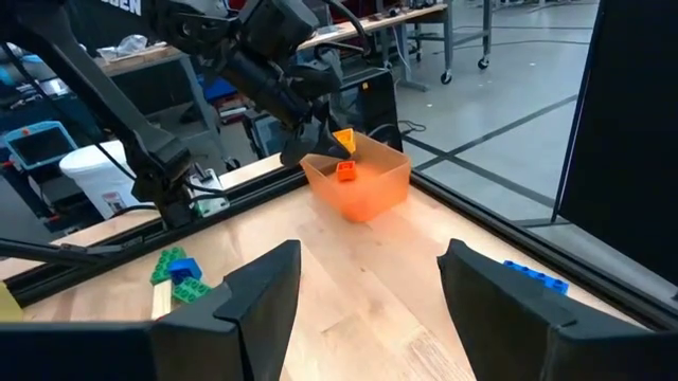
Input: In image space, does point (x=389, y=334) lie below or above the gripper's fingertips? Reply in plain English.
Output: Point (x=389, y=334) appears below the gripper's fingertips in the photo.
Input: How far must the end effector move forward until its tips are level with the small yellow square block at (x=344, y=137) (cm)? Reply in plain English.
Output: 42.5 cm more.
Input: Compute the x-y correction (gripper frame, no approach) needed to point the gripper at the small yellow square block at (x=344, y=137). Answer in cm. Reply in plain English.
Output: You'd move 0.4 cm left and 5.0 cm down.
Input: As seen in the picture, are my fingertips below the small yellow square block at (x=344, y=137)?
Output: Yes.
